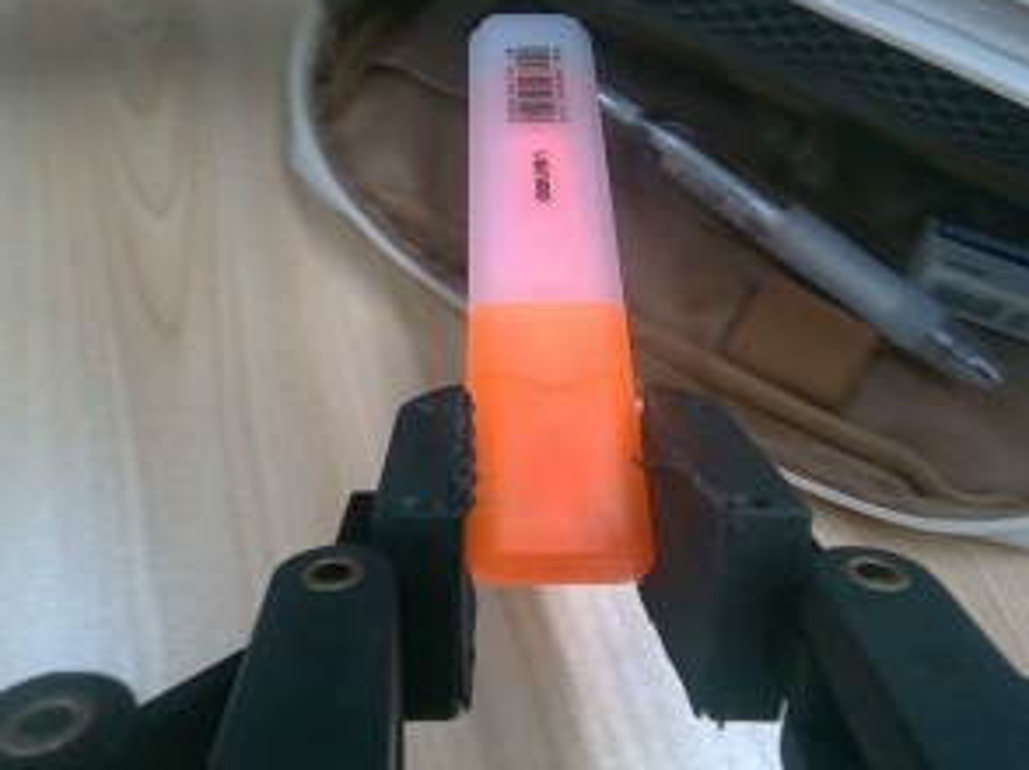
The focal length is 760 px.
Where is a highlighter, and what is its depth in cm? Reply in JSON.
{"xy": [547, 250], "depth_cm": 10.1}
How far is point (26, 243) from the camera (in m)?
0.195
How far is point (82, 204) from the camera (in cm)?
20.1
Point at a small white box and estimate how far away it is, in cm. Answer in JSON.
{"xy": [1020, 285], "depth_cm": 16.4}
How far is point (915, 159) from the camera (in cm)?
19.1
